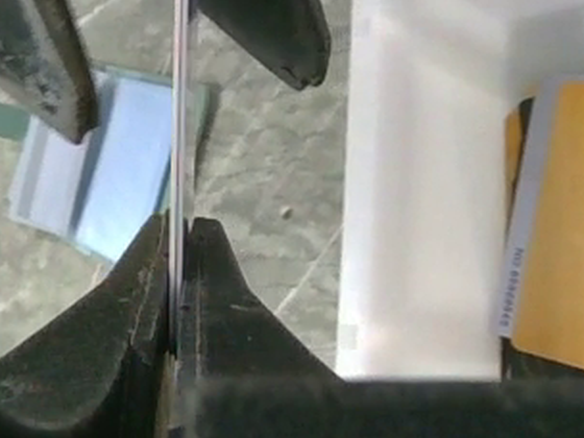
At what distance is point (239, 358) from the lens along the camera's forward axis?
0.085 meters

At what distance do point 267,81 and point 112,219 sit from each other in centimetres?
11.6

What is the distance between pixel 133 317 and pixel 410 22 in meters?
0.181

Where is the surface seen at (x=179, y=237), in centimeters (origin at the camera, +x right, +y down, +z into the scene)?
(-1.7, 0.3, 12.5)

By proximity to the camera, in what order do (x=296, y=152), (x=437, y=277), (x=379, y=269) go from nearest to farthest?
(x=379, y=269) < (x=437, y=277) < (x=296, y=152)

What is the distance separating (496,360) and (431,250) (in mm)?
50

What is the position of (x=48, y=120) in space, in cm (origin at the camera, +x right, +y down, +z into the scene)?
(-4.8, -1.9, 15.8)

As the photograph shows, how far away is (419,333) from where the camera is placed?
0.250 meters

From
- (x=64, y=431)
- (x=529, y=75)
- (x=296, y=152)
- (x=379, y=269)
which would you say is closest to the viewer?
(x=64, y=431)

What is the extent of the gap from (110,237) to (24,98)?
0.276 meters

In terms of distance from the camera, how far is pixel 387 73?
24.4cm

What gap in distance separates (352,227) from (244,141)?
15.9cm

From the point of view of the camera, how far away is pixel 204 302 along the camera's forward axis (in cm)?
10.1

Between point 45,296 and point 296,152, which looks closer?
point 296,152

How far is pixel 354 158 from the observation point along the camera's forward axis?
0.241 meters

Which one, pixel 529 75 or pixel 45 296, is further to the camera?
pixel 45 296

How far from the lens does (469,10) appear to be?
0.903ft

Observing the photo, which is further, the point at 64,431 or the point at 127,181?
the point at 127,181

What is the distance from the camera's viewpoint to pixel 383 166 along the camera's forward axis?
0.788 feet

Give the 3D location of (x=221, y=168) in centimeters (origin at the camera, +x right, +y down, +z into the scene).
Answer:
(-3.4, -2.5, 39.6)

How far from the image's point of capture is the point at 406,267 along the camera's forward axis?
24.7 cm

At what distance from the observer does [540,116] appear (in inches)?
10.82
